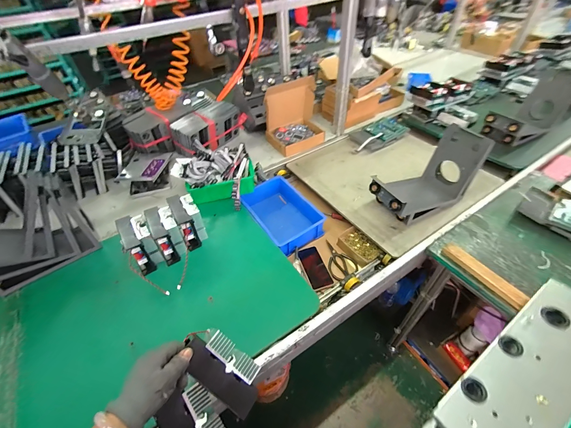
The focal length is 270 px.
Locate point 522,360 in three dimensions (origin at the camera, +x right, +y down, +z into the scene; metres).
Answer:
(0.286, 0.177, 0.324)

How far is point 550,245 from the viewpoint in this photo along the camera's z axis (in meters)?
0.789

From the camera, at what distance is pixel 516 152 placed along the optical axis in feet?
3.549

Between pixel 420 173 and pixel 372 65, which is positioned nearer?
pixel 420 173

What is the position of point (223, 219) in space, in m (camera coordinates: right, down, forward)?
(-0.216, 0.020, 0.944)

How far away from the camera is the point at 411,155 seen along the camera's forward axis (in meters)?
1.090

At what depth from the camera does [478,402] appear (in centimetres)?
30.1

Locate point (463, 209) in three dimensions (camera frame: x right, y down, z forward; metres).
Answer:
(0.595, -0.016, 0.902)

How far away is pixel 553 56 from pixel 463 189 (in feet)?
4.949

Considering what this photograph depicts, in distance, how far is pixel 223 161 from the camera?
3.289 feet

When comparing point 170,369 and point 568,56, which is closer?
point 170,369

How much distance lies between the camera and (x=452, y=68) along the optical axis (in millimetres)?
1884

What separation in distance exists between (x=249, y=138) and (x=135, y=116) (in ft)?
1.693

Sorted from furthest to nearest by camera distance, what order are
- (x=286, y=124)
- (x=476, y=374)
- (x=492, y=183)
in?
1. (x=286, y=124)
2. (x=492, y=183)
3. (x=476, y=374)

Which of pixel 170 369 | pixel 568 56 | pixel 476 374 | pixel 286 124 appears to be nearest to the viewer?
pixel 476 374

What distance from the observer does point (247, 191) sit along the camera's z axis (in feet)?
3.230

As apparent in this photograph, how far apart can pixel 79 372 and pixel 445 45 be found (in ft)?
9.204

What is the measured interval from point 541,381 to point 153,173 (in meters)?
1.137

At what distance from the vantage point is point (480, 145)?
81.2 centimetres

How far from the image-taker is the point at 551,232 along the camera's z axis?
815mm

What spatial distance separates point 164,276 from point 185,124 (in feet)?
2.245

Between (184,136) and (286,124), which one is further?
(286,124)

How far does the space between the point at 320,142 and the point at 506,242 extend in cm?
76.5
